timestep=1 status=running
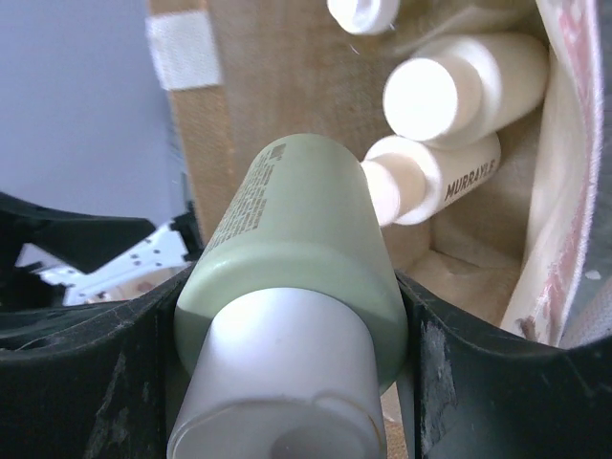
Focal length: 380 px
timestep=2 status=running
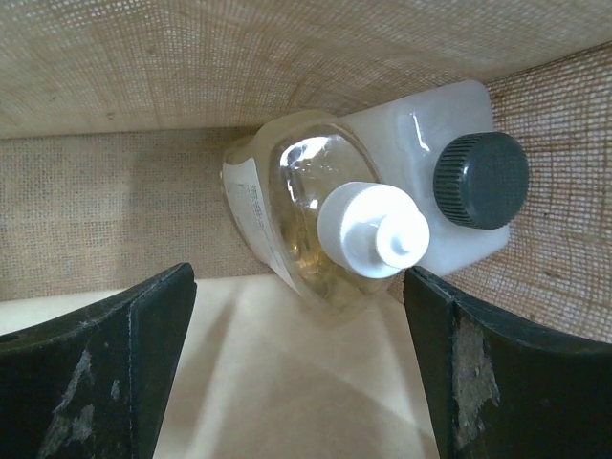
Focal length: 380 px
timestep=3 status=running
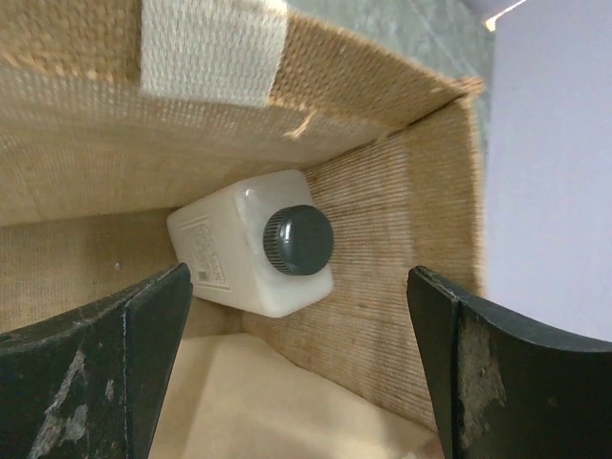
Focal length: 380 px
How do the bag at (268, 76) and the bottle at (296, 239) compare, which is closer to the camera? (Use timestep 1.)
bottle

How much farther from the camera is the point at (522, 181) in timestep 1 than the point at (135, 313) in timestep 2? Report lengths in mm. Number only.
230

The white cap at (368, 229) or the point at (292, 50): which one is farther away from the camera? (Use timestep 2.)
point at (292, 50)

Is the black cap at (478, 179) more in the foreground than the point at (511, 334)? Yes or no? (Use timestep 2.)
no

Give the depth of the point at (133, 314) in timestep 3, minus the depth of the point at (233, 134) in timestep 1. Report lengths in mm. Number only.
-138

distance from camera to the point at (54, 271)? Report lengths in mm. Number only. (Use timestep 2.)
240

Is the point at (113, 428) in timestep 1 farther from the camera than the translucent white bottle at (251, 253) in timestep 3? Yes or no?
no

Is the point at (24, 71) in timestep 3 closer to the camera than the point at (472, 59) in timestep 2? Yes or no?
yes

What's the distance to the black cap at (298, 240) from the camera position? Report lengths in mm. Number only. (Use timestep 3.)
183

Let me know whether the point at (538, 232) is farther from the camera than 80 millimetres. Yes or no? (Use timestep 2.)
yes

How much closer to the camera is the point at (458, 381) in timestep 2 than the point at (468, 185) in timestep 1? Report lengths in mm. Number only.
212

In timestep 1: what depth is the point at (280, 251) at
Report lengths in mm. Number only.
95

